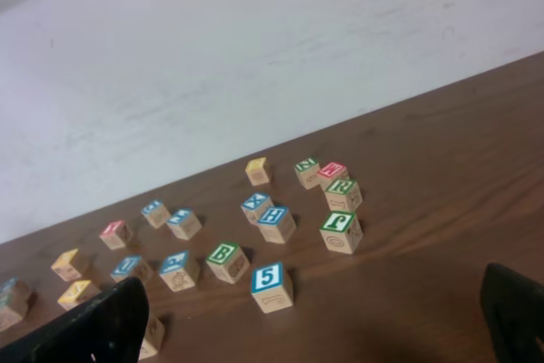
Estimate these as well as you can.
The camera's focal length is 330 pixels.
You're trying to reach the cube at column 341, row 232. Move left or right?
Right.
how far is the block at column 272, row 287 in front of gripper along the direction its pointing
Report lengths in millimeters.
Around 154 millimeters forward.
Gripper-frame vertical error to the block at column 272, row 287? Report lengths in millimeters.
The gripper should go 136 millimeters down.
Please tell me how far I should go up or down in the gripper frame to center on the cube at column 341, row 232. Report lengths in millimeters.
You'd move 108 millimeters down.
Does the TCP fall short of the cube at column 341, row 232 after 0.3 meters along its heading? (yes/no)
No
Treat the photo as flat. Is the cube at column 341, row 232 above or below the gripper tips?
The cube at column 341, row 232 appears above the gripper tips in the photo.
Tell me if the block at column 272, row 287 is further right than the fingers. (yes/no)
No
